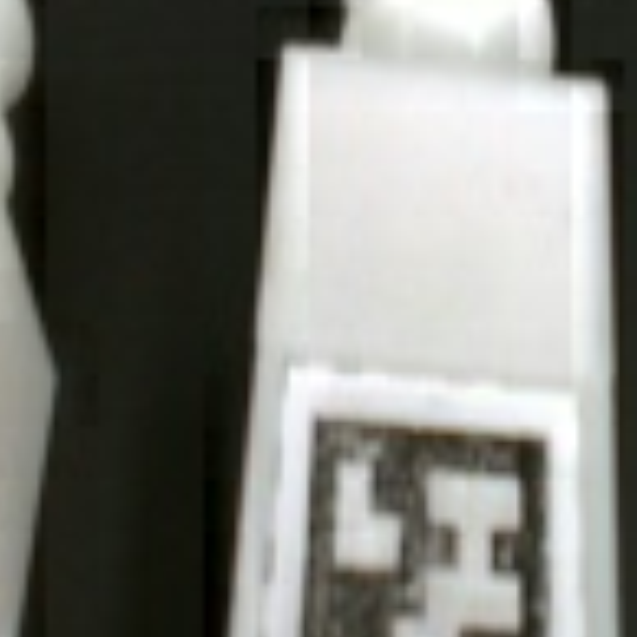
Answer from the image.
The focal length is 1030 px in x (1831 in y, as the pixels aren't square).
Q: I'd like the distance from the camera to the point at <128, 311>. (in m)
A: ~0.126 metres
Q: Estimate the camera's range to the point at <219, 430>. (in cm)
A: ~12.1 centimetres
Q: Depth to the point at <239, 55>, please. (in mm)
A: ~138 millimetres
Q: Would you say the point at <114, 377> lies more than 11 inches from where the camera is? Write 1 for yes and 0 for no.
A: 0
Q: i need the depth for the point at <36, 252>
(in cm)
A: ~13.0 centimetres
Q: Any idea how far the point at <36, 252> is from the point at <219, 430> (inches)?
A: ~1.0 inches
